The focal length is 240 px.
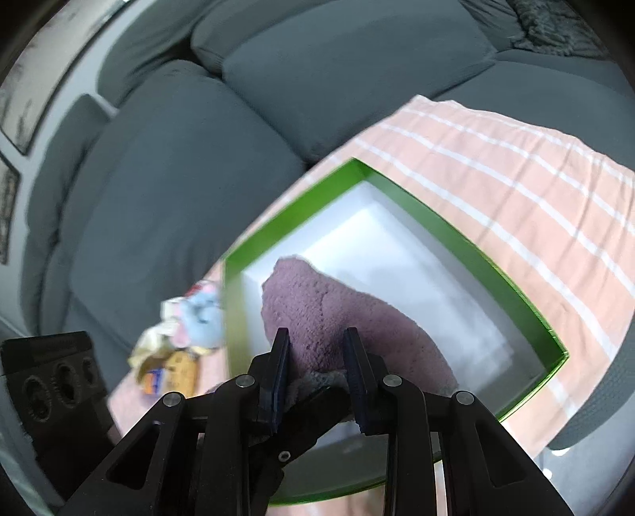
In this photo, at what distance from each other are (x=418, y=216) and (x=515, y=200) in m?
0.107

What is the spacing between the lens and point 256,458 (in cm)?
6.9

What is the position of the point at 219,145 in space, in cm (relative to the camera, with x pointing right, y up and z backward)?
(-17.2, 22.5, -37.3)

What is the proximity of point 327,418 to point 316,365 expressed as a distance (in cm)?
2.5

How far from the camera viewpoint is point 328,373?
0.102 m

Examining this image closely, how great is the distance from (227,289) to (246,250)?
54mm

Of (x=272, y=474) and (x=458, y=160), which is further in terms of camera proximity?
(x=458, y=160)

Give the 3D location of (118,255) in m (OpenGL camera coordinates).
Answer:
(-0.418, 0.034, -0.396)

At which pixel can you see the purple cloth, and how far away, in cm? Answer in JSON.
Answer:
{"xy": [318, 314], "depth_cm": 11.7}

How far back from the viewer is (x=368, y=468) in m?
0.136

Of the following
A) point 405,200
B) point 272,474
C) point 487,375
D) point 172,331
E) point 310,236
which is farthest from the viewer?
point 172,331

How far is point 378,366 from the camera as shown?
91 millimetres

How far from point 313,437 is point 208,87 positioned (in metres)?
0.534

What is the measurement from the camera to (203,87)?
1.098 feet

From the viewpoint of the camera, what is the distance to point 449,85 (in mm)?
354

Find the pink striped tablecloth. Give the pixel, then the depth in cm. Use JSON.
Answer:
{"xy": [516, 179], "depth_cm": 16.9}

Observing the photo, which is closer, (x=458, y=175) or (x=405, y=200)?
(x=405, y=200)

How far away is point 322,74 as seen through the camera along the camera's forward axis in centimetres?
34.2

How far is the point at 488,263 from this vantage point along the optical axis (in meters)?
0.112

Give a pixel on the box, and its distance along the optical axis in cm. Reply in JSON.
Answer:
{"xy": [457, 234], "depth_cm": 13.6}
